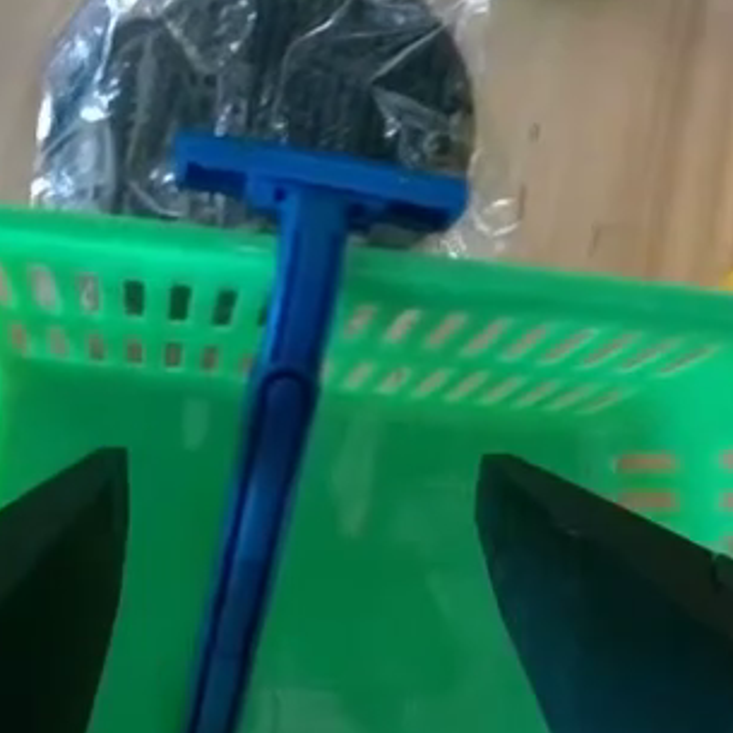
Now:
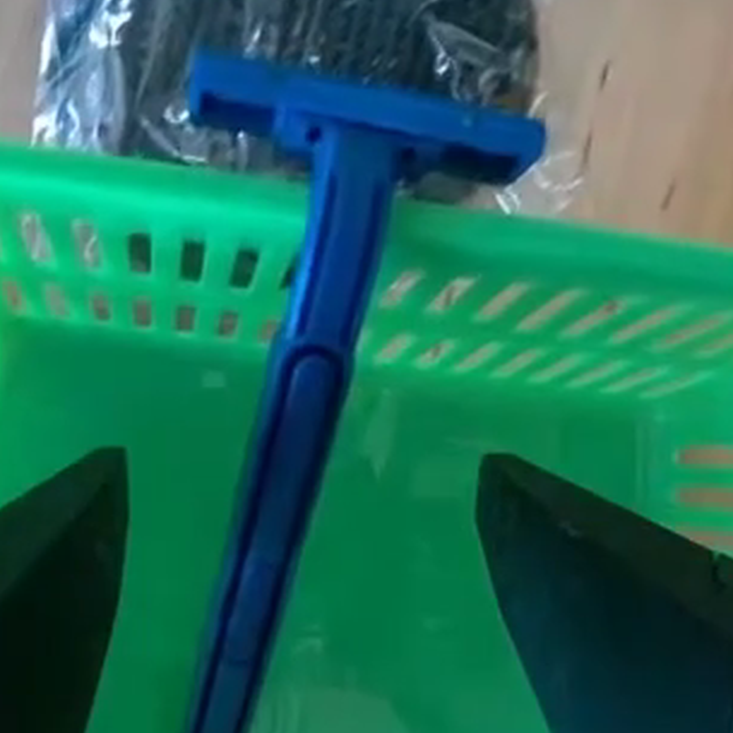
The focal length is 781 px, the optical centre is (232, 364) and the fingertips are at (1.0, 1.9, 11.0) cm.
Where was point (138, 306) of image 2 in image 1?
[130, 345]
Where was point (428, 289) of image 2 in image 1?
[382, 322]
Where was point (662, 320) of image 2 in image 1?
[584, 343]
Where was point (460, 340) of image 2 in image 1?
[413, 366]
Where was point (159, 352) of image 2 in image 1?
[149, 385]
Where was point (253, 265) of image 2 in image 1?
[232, 305]
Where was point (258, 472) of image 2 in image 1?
[241, 484]
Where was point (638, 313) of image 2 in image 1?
[563, 338]
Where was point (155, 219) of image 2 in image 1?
[147, 268]
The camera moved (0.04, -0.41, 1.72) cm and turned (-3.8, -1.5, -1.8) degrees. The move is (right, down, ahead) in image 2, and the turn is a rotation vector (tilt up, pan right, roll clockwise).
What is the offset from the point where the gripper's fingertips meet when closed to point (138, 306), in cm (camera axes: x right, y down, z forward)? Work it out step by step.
Match in image 1: (130, 345)
Lens distortion: small
With the camera's turn undone = (130, 345) rotated by (3.8, 1.5, 1.8) degrees = (152, 290)
Disparity in y = 290 − 306 = -16 px
Pixels from centre = 290 − 364 = -74 px
Depth = (focal length × move down − pixels from centre × move ahead) ÷ disparity = (781 × (-0.41) − (-74) × 1.72) ÷ (-16) = (-320.21 − (-127.28)) ÷ (-16) = -192.93 ÷ (-16) = 12.1 cm
Right of the camera = (x − centre x) × depth ÷ focal length = (138 − 232) × 12.1 ÷ 781 = -1.5 cm
Down from the camera = (y − centre y) × depth ÷ focal length = (306 − 364) × 12.1 ÷ 781 = -0.9 cm
From the fingertips = (right, down, depth) − fingertips = (-1.5, -0.9, 12.1) − (1.0, 1.9, 11.0) = (-2.5, -2.8, 1.1) cm
Would the fingertips close on that exact spot? no
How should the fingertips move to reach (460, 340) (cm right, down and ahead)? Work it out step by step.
Match in image 1: (413, 366)
Lens distortion: small
With the camera's turn undone = (413, 366) rotated by (3.8, 1.5, 1.8) degrees = (436, 320)
Disparity in x = 436 − 460 = -24 px
Pixels from centre = 436 − 232 = 204 px
Depth = (focal length × move right − pixels from centre × move ahead) ÷ disparity = (781 × 0.04 − 204 × 1.72) ÷ (-24) = (31.24 − 350.88) ÷ (-24) = -319.64 ÷ (-24) = 13.3 cm
Right of the camera = (x − centre x) × depth ÷ focal length = (460 − 232) × 13.3 ÷ 781 = 3.9 cm
Down from the camera = (y − centre y) × depth ÷ focal length = (340 − 364) × 13.3 ÷ 781 = -0.4 cm
From the fingertips = (right, down, depth) − fingertips = (3.9, -0.4, 13.3) − (1.0, 1.9, 11.0) = (2.9, -2.3, 2.3) cm
Would the fingertips close on that exact spot? no
